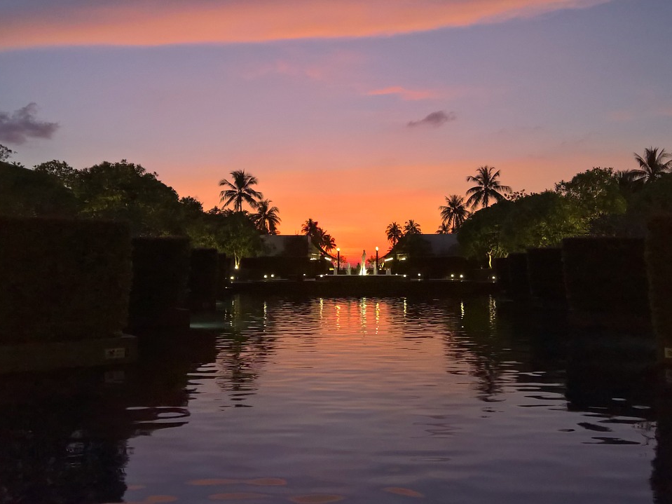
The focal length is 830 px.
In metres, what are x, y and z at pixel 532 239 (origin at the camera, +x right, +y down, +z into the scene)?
(12.68, -0.81, 53.05)

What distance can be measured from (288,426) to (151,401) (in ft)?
9.23

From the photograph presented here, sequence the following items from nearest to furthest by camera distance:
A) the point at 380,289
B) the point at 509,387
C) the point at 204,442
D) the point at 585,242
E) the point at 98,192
1. the point at 204,442
2. the point at 509,387
3. the point at 585,242
4. the point at 98,192
5. the point at 380,289

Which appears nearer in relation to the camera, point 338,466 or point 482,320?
point 338,466

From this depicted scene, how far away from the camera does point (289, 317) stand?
30.2 meters

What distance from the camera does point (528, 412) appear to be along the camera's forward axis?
10687mm

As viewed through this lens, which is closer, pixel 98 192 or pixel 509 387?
pixel 509 387

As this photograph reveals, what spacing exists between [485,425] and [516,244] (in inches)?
1948

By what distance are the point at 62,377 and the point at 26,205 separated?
139 ft

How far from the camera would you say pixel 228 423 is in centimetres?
996

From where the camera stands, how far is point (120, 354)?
50.2ft

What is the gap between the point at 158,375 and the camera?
14.4 m

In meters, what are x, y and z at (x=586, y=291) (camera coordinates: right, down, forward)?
(7.77, 1.24, 25.47)

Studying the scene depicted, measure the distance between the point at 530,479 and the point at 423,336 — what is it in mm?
14471

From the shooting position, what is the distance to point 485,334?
22.8 metres

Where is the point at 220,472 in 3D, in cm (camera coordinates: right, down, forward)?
(-106, 201, 757)

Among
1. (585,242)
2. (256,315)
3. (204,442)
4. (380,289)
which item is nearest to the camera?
(204,442)

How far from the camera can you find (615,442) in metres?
8.84

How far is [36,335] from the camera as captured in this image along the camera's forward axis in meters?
14.4

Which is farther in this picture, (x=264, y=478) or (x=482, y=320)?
(x=482, y=320)

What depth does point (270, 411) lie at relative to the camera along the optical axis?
35.1 ft

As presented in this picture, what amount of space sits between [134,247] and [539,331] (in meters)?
12.1

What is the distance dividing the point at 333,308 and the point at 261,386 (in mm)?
24763
